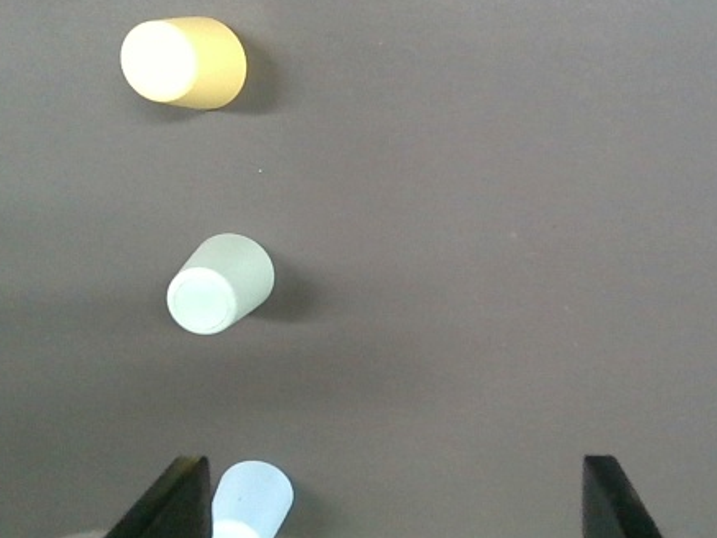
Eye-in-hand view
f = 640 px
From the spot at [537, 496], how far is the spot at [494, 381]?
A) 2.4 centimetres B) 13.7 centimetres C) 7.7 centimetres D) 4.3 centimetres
B
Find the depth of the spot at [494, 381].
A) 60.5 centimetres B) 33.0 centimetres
A
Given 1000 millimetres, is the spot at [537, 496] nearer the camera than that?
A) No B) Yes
B
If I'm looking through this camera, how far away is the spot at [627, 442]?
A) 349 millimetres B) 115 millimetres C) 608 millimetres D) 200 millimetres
C
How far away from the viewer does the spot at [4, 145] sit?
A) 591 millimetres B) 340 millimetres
A
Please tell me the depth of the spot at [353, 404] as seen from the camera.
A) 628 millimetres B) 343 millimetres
A
